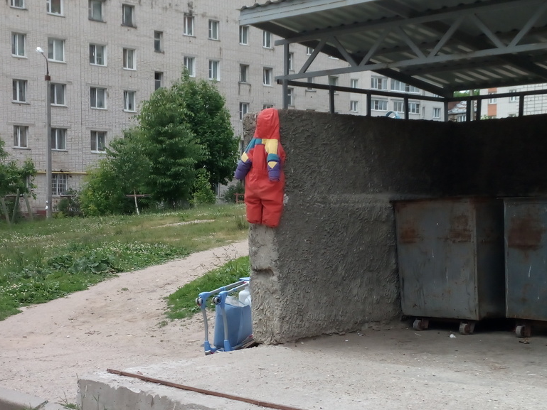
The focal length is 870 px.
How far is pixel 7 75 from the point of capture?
4834cm

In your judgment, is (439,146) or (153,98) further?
(153,98)

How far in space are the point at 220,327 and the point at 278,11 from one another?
122 inches

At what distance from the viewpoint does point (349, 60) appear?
879 cm

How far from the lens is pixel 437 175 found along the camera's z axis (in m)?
10.0

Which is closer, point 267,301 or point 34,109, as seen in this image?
point 267,301

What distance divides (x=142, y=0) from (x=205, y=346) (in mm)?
47247

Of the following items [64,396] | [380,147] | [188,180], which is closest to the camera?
[64,396]

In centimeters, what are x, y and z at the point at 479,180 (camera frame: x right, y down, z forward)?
(244, -29, 1035)

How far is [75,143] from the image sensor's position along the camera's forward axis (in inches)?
2007

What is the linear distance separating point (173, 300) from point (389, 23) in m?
5.69

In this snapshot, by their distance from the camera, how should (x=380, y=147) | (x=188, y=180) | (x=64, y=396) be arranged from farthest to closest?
(x=188, y=180) > (x=380, y=147) > (x=64, y=396)

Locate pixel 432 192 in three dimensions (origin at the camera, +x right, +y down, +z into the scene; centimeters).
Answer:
(180, -14, 987)

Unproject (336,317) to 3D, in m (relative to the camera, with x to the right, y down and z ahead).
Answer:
(0.61, 1.09, 8.31)

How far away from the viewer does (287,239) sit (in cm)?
791

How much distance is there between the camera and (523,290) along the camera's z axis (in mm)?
8119

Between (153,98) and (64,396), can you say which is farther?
(153,98)

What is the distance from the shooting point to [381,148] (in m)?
9.09

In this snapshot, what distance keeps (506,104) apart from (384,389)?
2576 centimetres

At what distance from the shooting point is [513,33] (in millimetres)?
9357

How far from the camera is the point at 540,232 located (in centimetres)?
805

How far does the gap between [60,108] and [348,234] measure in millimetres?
44338

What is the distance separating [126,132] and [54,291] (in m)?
30.1
